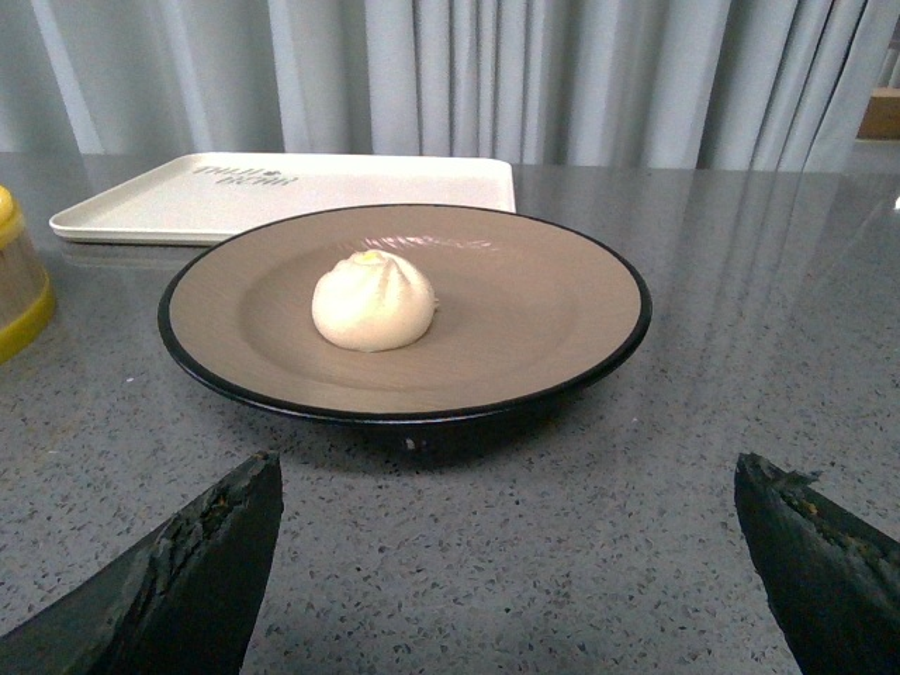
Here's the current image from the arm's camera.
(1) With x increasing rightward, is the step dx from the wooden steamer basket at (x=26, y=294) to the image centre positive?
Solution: yes
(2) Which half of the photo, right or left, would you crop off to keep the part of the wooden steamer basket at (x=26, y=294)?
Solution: right
